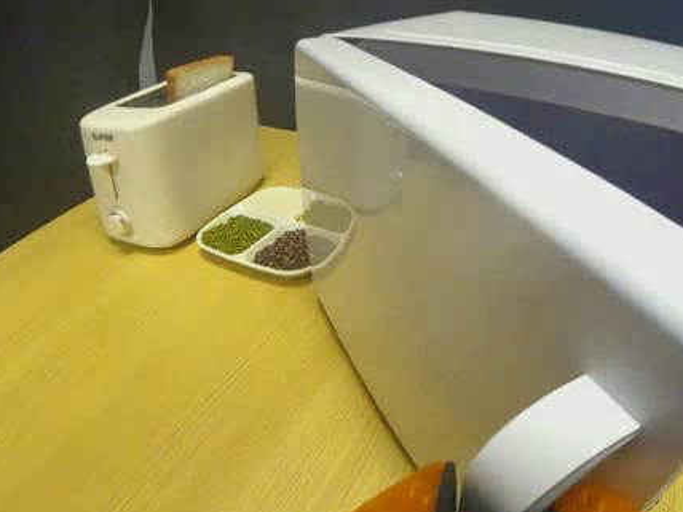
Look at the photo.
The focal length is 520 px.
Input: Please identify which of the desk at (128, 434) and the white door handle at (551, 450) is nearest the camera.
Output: the white door handle
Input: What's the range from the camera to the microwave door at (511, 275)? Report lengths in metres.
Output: 0.135 metres
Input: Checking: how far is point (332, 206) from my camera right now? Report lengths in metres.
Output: 0.306 metres
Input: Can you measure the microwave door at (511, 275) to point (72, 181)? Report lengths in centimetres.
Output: 101.7 centimetres
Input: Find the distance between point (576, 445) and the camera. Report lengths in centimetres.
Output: 9.9 centimetres
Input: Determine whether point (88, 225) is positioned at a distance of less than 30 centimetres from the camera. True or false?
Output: false
